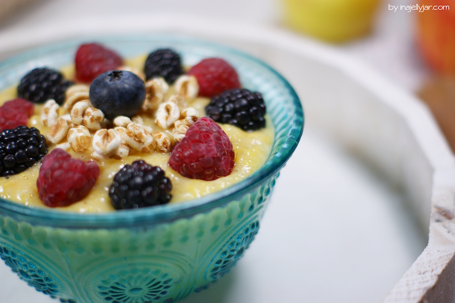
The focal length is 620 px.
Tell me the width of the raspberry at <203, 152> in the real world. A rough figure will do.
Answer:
2 centimetres
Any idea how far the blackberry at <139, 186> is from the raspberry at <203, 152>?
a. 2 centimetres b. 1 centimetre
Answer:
a
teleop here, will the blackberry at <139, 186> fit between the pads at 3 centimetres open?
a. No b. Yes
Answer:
b
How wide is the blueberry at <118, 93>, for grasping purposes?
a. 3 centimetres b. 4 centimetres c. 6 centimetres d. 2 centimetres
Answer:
d
